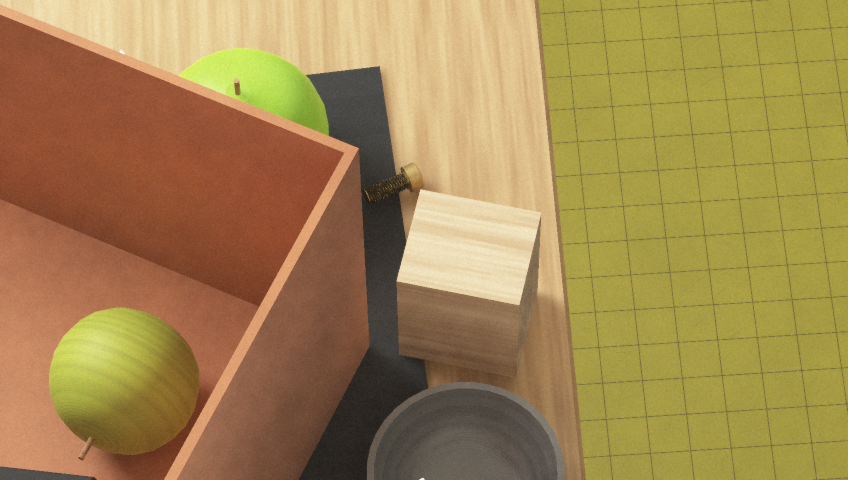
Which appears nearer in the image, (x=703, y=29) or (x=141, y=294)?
(x=141, y=294)

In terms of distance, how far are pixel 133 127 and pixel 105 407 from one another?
116 mm

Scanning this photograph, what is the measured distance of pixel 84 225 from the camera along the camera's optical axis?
1.40 meters

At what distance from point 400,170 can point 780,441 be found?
95.5 cm

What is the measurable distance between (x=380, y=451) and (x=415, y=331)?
5.7 centimetres

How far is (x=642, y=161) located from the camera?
243.8cm

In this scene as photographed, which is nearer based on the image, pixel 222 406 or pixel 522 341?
pixel 222 406

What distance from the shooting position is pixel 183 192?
4.351ft

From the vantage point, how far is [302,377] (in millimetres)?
1290

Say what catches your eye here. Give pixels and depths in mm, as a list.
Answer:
- block [468,283]: 1320 mm

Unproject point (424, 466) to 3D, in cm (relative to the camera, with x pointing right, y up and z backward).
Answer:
(0.0, -9.6, -135.0)

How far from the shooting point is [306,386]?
1.30m

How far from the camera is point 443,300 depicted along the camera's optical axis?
1326 mm

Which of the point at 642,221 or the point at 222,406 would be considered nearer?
the point at 222,406

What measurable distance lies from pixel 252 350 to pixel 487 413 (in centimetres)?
17.9

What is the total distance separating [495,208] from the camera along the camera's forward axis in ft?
4.39

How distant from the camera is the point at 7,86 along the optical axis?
4.318ft

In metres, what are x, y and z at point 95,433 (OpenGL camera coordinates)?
(-0.136, -0.080, -1.319)
